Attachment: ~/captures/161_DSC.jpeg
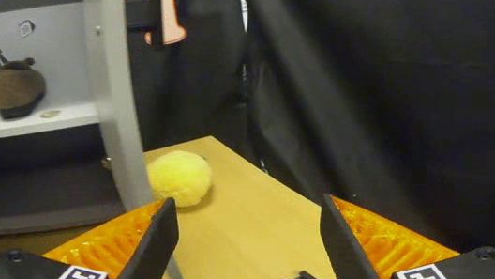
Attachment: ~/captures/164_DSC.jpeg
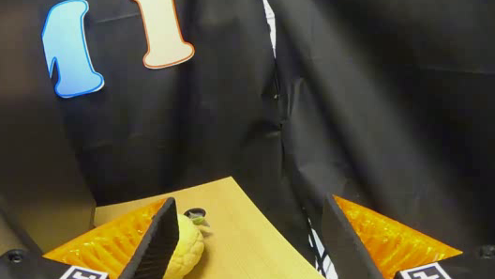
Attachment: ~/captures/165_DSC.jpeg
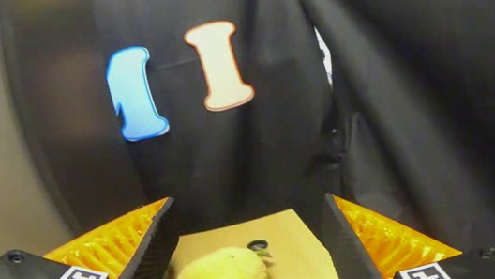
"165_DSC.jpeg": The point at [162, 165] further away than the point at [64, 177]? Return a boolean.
True
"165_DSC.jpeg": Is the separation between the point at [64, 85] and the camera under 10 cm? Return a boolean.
False
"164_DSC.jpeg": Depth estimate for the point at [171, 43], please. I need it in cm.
Approximately 84.8 cm.
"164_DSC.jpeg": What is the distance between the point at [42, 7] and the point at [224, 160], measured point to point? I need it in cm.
approx 81.2 cm
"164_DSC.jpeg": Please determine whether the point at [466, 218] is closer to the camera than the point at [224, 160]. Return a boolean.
True
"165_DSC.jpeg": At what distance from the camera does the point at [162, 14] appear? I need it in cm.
The camera is 83.6 cm from the point at [162, 14].
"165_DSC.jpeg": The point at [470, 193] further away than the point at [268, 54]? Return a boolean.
False
